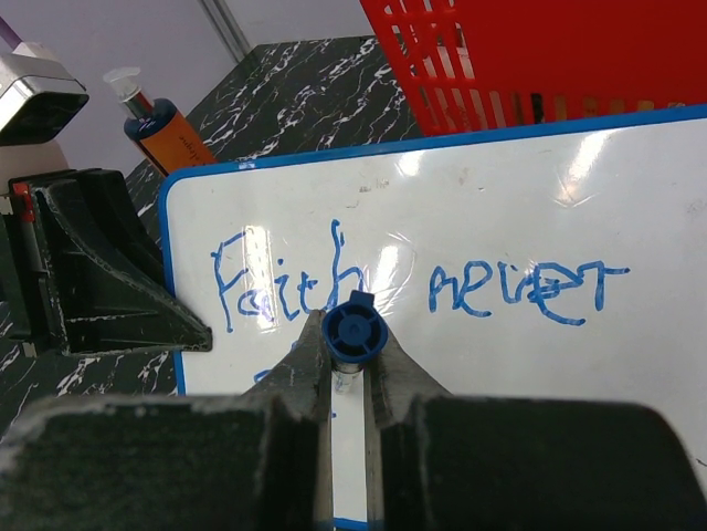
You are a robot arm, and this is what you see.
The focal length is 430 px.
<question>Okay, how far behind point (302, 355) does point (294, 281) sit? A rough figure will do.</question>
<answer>13 centimetres.</answer>
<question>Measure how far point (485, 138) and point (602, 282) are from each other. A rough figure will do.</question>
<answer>8 centimetres.</answer>
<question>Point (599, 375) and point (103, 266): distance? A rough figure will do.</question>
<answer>26 centimetres.</answer>
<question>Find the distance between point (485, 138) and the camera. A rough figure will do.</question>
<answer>20 centimetres.</answer>
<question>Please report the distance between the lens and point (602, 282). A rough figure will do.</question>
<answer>19 centimetres.</answer>
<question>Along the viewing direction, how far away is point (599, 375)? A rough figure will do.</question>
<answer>20 centimetres.</answer>
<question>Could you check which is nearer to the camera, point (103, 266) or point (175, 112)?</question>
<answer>Point (103, 266).</answer>
